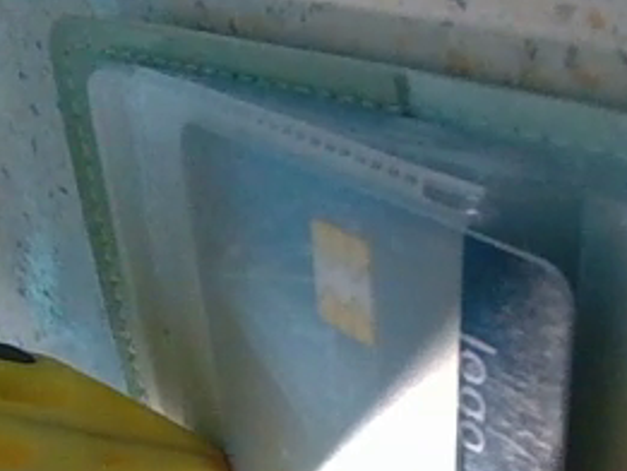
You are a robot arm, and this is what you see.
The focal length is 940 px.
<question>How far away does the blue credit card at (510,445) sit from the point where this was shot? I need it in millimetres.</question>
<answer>76 millimetres</answer>
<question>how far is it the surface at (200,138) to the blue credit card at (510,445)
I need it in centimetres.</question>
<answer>5.0 centimetres</answer>
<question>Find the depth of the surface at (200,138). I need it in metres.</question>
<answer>0.107 metres</answer>
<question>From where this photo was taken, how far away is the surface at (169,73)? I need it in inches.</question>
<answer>4.6 inches</answer>
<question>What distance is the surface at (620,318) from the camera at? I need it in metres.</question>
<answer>0.070 metres</answer>
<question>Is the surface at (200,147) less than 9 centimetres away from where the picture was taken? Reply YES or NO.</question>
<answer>NO</answer>
